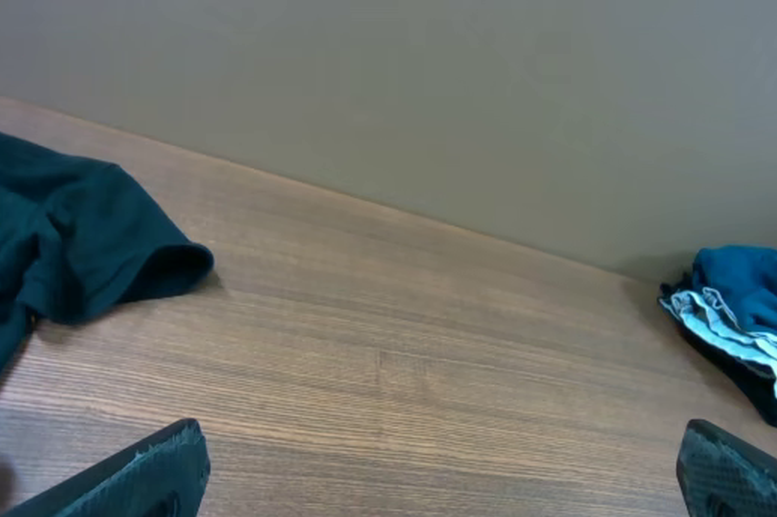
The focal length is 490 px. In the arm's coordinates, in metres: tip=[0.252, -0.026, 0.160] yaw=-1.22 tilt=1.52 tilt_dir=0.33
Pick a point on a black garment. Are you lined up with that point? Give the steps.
Black garment: at (77, 248)
Going straight down, the gripper lands: below the picture
Gap right in the picture ≈ -0.219 m
Gap up in the picture ≈ 0.244 m
Picture right, in the arm's axes = (cos(yaw), sin(yaw)) = (cos(-1.22), sin(-1.22)) = (0.344, -0.939)
Picture up, in the arm's axes = (-sin(yaw), cos(yaw)) = (0.939, 0.344)
Move = gap right × picture right + gap up × picture up = -0.219 × (0.344, -0.939) + 0.244 × (0.939, 0.344) = (0.154, 0.290) m
Target = tip + move = (0.252, -0.026) + (0.154, 0.290) = (0.406, 0.264) m
Length of the move = √(0.154² + 0.290²) = 0.328 m
Lined up (within 0.02 m)? 0.328 ≥ 0.02, so no
